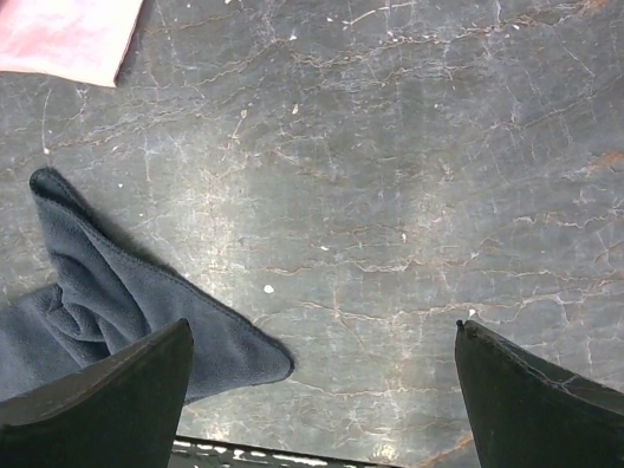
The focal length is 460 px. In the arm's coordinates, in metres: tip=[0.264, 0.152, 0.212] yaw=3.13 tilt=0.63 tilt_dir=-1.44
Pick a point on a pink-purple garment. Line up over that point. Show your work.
Pink-purple garment: at (76, 40)
Where the gripper would land: (351, 236)
Offset right in the image ≈ -0.190 m
Offset up in the image ≈ 0.135 m
Image right, in the arm's axes = (cos(yaw), sin(yaw)) = (cos(3.13), sin(3.13)) = (-1.000, 0.012)
Image up, in the arm's axes = (-sin(yaw), cos(yaw)) = (-0.012, -1.000)
Move = offset right · image right + offset up · image up = -0.190 · (-1.000, 0.012) + 0.135 · (-0.012, -1.000) = (0.188, -0.137) m
Goal = tip + move = (0.264, 0.152) + (0.188, -0.137) = (0.452, 0.015) m
Distance to move = √(0.188² + (-0.137)²) = 0.233 m
Lined up before the move (within 0.02 m)? 0.233 ≥ 0.02, so no
